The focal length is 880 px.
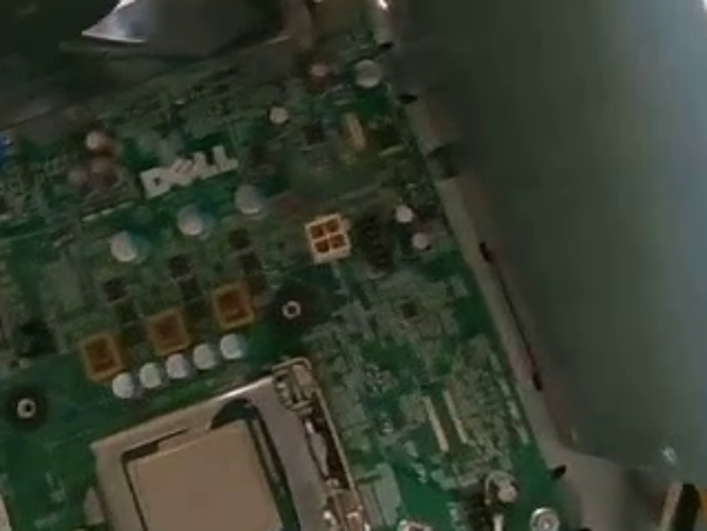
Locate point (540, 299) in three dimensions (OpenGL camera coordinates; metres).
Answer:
(0.047, -0.008, -0.225)

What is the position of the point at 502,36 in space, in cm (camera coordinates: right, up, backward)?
(3.1, 4.8, -18.2)

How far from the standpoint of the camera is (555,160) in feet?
0.585

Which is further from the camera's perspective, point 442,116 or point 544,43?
point 442,116

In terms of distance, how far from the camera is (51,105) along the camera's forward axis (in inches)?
7.53

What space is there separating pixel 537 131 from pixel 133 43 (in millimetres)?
89

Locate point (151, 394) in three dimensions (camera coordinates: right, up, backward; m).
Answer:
(-0.054, -0.034, -0.234)

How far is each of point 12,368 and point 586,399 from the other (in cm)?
15.0

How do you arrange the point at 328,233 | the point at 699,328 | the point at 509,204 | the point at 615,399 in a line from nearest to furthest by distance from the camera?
the point at 699,328 < the point at 615,399 < the point at 509,204 < the point at 328,233

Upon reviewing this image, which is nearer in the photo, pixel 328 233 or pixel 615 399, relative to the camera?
pixel 615 399

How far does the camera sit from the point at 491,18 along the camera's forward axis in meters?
0.184

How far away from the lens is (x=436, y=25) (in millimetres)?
225

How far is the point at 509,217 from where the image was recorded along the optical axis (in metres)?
0.225

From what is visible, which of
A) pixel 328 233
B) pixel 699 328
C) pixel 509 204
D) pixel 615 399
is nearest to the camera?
pixel 699 328

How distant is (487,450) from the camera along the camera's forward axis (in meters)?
0.240

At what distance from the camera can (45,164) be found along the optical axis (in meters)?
0.241

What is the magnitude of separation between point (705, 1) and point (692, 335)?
0.060 meters

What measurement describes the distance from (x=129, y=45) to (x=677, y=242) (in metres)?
0.120

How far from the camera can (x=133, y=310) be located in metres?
0.237

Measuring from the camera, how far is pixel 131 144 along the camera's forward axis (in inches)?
9.60

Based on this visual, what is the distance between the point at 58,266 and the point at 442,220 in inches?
4.22

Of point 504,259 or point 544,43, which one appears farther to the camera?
point 504,259

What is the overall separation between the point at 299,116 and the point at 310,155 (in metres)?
0.012
